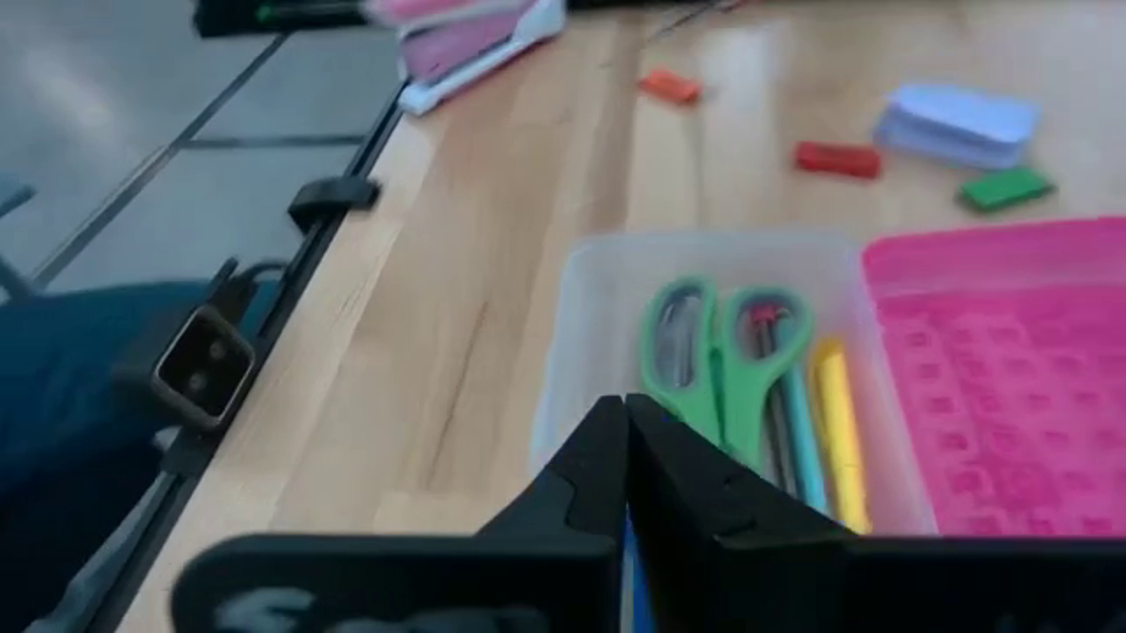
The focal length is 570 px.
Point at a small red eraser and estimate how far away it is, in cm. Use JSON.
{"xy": [818, 157], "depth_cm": 34.1}
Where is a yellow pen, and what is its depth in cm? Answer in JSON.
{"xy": [831, 368], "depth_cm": 23.8}
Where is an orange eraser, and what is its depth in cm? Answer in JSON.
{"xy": [662, 85], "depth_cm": 41.5}
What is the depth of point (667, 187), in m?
0.349
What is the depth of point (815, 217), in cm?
31.7
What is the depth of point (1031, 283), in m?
0.262
